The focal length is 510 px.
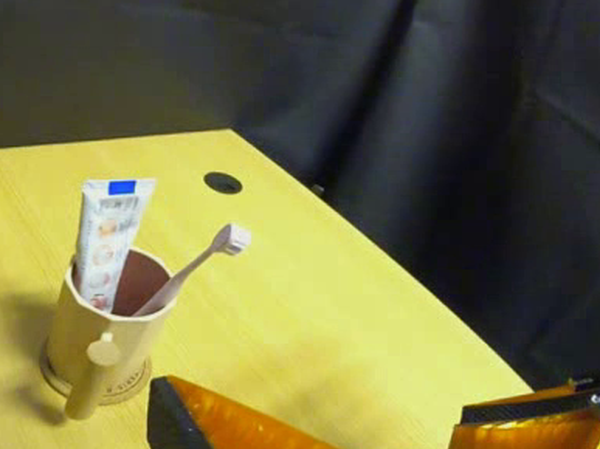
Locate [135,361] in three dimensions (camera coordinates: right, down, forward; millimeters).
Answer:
(-109, 113, 333)

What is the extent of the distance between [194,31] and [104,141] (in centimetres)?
20.8

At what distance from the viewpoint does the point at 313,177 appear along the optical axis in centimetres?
104.1

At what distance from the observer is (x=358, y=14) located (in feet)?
2.476

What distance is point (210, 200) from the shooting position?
0.614 meters

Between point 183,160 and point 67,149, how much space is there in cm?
16.3

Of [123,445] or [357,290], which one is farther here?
[357,290]

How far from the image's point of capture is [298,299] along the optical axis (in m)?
0.535

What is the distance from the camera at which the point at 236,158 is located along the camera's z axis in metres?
0.732

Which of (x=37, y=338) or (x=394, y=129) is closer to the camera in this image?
(x=37, y=338)

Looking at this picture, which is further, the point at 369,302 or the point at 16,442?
the point at 369,302

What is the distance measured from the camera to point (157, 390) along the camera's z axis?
0.138 metres

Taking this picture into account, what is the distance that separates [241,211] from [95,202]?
14.72 inches

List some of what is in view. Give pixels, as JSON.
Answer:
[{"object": "cup", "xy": [100, 346]}, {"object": "toothbrush", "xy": [199, 262]}, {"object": "toothpaste", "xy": [107, 233]}]

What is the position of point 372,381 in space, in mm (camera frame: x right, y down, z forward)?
(87, 169, 473)

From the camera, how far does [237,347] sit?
44.3 cm

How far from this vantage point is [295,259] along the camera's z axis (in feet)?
1.937

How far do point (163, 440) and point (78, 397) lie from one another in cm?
18.2
